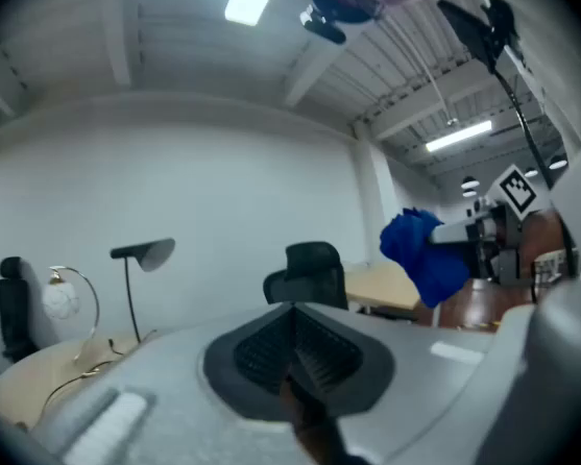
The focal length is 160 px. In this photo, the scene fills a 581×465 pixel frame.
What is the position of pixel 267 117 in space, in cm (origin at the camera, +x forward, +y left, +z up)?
(137.5, 22.4, 118.2)

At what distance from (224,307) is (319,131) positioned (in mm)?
2143

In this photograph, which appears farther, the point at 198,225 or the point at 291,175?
the point at 291,175

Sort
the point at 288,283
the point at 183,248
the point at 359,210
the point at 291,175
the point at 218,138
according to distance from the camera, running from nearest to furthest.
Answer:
the point at 288,283 → the point at 183,248 → the point at 218,138 → the point at 291,175 → the point at 359,210

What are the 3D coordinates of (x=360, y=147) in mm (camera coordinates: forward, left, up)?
(1985, -1009, 1206)

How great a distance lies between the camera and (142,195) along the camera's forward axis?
787 millimetres

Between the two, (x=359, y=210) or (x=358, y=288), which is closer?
(x=358, y=288)

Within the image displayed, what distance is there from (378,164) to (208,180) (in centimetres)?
215.7

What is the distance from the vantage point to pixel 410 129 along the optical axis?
216.0 centimetres

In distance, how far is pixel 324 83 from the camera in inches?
53.16

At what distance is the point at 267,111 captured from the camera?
4.350 ft

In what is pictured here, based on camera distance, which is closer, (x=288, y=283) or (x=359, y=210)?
(x=288, y=283)

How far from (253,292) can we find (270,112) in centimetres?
170.4

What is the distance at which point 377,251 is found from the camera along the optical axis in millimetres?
1878

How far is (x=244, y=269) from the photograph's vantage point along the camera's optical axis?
1.143 metres

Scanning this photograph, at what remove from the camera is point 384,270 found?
4.352 feet

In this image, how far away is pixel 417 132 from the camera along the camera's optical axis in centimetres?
223.2

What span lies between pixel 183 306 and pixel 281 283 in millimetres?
745

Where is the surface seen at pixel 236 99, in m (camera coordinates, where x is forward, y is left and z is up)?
(1.102, 0.475, 1.198)

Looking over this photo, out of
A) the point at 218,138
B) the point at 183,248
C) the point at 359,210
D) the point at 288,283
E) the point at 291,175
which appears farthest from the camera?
the point at 359,210

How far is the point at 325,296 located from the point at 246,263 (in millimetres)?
647

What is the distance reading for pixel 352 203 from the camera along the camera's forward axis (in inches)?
76.03

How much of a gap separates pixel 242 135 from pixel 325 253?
1.225m
